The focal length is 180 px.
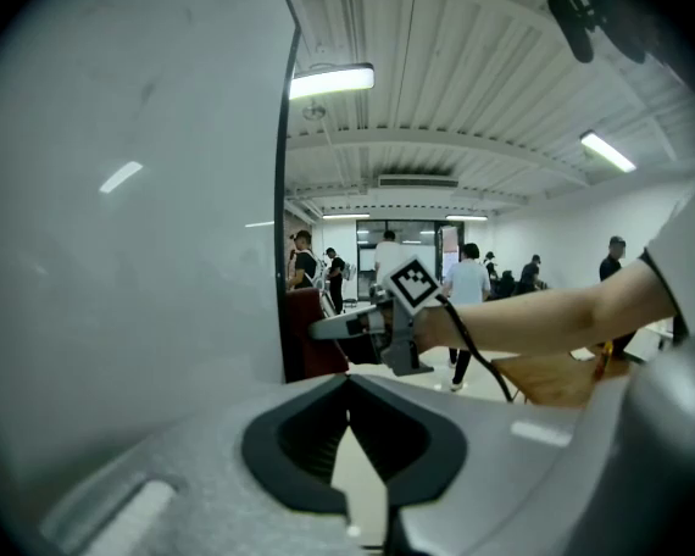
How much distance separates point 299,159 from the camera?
2.362 m

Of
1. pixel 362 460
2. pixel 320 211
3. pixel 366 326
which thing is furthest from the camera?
pixel 320 211

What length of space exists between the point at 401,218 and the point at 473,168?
77.38 inches

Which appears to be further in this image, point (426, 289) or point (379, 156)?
point (379, 156)

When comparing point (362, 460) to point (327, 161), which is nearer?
point (362, 460)

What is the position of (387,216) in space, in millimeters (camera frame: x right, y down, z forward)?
(938, -1462, 4254)

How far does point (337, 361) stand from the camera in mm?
246

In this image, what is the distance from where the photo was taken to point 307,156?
2.321 meters

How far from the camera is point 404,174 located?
266.2cm

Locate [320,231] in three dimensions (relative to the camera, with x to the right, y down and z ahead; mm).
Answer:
(-642, -1118, 4297)

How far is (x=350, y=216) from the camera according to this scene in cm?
414.9

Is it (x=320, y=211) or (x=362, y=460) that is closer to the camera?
(x=362, y=460)

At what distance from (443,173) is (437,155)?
0.591 m

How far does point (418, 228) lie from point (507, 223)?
2.199 m

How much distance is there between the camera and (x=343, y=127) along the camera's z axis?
70.81 inches

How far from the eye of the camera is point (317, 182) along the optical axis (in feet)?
10.386

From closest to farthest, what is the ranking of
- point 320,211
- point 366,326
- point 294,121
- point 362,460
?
point 366,326 < point 362,460 < point 294,121 < point 320,211

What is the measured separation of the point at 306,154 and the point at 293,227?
69.71 inches

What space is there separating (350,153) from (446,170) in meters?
1.624

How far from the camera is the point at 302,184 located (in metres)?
3.214

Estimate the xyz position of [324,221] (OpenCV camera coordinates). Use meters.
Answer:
(-0.524, -1.347, 4.274)

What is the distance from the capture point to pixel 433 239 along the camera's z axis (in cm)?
433.3

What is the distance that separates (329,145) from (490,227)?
434.3 cm
